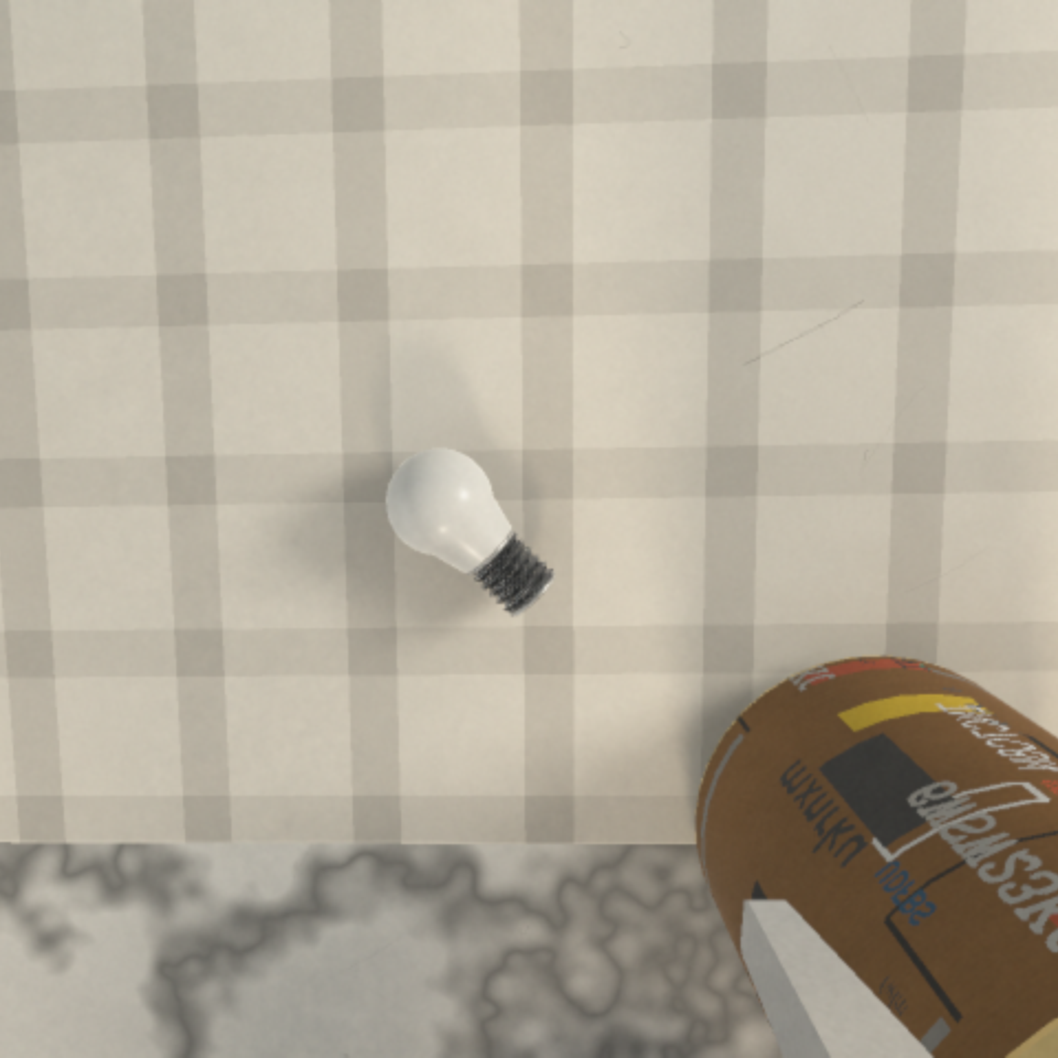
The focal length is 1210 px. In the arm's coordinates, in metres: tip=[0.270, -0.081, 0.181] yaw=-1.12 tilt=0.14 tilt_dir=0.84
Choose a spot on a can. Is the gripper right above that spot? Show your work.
Can: pixel (918, 849)
Spot straight below the gripper: (384, 619)
Offset right in the picture ~ 0.073 m
Offset up in the picture ~ -0.011 m
Picture right, in the arm's axes = (cos(yaw), sin(yaw)) = (cos(-1.12), sin(-1.12)) = (0.436, -0.900)
Picture up, in the arm's axes = (-sin(yaw), cos(yaw)) = (0.900, 0.436)
Move = offset right * picture right + offset up * picture up = 0.073 * (0.436, -0.900) + (-0.011) * (0.900, 0.436) = (0.022, -0.070) m
Goal = tip + move = (0.270, -0.081) + (0.022, -0.070) = (0.292, -0.151) m
Distance to move = sqrt(0.022**2 + (-0.070)**2) = 0.073 m
Lined up (within 0.02 m)? 0.073 >= 0.02, so no
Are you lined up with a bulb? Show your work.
Bulb: pixel (463, 525)
Spot straight below the gripper: (384, 619)
Offset right in the picture ~ 0.015 m
Offset up in the picture ~ 0.022 m
Picture right, in the arm's axes = (cos(yaw), sin(yaw)) = (cos(-1.12), sin(-1.12)) = (0.436, -0.900)
Picture up, in the arm's axes = (-sin(yaw), cos(yaw)) = (0.900, 0.436)
Move = offset right * picture right + offset up * picture up = 0.015 * (0.436, -0.900) + 0.022 * (0.900, 0.436) = (0.026, -0.004) m
Goal = tip + move = (0.270, -0.081) + (0.026, -0.004) = (0.296, -0.085) m
Distance to move = sqrt(0.026**2 + (-0.004)**2) = 0.026 m
Lined up (within 0.02 m)? 0.026 >= 0.02, so no
